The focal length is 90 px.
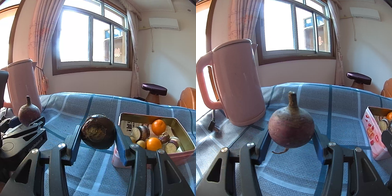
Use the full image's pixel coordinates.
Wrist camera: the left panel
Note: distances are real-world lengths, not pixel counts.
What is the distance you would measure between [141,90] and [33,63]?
8.328ft

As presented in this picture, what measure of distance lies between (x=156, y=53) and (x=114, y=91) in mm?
1550

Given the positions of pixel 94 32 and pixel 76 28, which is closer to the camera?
pixel 76 28

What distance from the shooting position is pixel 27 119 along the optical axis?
134mm

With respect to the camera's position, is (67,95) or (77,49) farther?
(77,49)

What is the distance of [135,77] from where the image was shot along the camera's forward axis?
7.099 feet

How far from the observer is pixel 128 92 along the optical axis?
2.30 meters

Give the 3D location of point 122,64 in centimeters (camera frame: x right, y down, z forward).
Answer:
(55.1, -77.4, 195.9)

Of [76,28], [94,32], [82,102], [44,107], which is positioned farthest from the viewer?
[94,32]

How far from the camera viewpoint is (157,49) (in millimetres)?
1772

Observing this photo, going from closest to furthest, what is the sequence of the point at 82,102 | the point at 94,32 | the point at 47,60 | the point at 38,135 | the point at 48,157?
the point at 48,157 → the point at 38,135 → the point at 82,102 → the point at 47,60 → the point at 94,32

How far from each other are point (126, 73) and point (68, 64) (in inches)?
55.39

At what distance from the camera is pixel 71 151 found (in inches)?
2.74

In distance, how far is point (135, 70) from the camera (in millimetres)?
2117

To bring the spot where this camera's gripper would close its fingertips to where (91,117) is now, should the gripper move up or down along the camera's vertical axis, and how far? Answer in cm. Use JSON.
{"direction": "up", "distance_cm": 2.1}

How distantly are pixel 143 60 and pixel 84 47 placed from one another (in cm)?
167.6

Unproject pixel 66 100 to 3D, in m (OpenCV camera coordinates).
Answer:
(-0.128, 0.009, 0.360)

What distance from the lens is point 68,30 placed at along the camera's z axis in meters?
1.02

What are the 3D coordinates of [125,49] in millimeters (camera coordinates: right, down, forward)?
(670, -1175, 1957)

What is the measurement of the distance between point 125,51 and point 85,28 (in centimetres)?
117.8

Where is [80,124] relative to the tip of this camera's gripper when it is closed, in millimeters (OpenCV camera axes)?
(-56, 39, 154)

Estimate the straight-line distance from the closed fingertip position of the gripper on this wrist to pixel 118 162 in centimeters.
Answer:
8.1

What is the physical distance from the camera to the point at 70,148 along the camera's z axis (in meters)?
0.07

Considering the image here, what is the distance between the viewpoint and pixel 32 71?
28.3cm

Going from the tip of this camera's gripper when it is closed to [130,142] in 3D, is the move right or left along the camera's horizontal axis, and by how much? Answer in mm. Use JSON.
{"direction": "right", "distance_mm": 32}

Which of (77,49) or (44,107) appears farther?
(77,49)

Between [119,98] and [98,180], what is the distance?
27.1 cm
